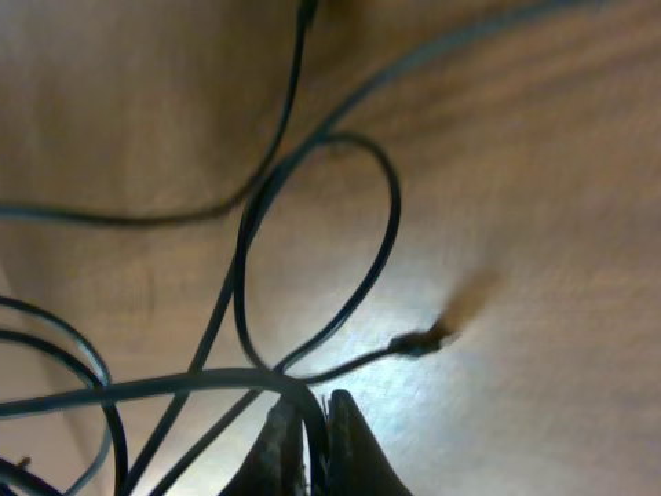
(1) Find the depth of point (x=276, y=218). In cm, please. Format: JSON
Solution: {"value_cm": 24.1}
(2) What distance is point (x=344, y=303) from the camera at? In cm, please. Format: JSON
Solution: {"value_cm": 22.8}
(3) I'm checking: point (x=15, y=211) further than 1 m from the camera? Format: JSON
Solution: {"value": false}
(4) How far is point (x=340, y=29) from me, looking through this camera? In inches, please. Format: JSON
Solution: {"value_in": 7.1}
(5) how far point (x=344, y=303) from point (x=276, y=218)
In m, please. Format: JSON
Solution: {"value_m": 0.059}
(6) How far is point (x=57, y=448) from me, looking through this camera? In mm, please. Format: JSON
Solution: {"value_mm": 759}
